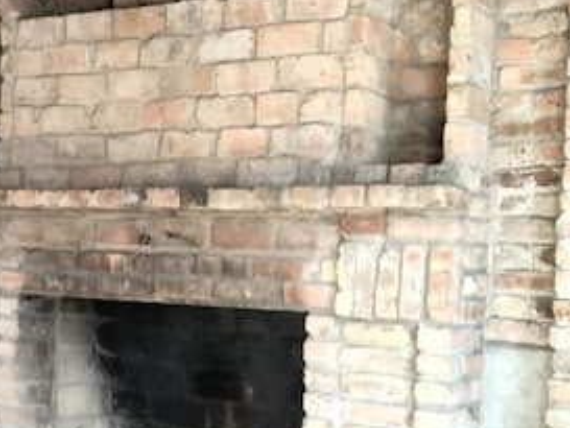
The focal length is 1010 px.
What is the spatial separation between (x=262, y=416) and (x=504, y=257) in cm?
130

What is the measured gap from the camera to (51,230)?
409 centimetres

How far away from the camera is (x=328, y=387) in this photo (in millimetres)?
3514

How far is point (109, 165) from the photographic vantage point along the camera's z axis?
3966 mm

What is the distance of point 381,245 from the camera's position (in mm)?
3463

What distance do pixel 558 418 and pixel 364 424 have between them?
0.62 metres

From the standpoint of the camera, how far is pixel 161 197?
3674mm

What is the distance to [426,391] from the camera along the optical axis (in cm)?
337

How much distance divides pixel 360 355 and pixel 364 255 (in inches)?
13.5

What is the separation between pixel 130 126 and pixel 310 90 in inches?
30.0

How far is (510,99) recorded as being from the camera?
3.58m

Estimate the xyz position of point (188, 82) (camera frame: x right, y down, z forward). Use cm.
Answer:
(-37, -50, 386)

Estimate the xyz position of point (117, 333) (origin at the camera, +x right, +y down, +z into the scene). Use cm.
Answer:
(-77, 55, 461)

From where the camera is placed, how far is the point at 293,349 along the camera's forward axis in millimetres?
4192

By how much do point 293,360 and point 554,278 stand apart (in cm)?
118

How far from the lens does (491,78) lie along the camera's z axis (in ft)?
11.8

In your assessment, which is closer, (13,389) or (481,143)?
(481,143)

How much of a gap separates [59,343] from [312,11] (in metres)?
1.88

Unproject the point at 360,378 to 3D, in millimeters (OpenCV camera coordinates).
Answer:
(252, 563, 3480)

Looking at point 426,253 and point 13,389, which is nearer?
point 426,253
